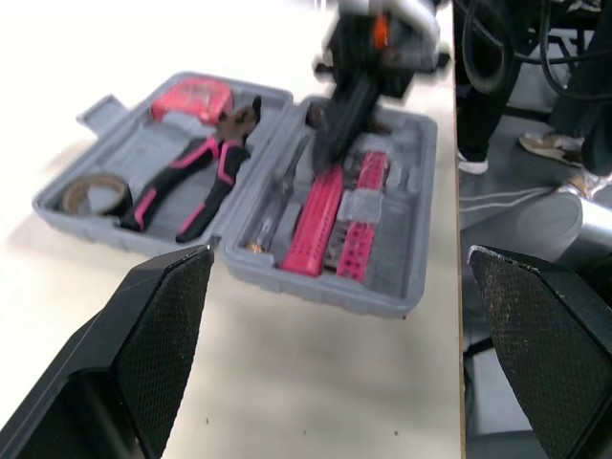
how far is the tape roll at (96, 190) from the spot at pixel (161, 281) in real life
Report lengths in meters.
about 0.222 meters

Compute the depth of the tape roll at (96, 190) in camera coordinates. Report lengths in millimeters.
about 257 millimeters

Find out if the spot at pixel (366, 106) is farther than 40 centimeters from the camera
nope

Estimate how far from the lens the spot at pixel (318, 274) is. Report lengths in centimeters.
about 21.7 centimeters

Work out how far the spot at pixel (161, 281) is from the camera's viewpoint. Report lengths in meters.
about 0.072 meters

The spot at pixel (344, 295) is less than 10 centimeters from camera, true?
nope

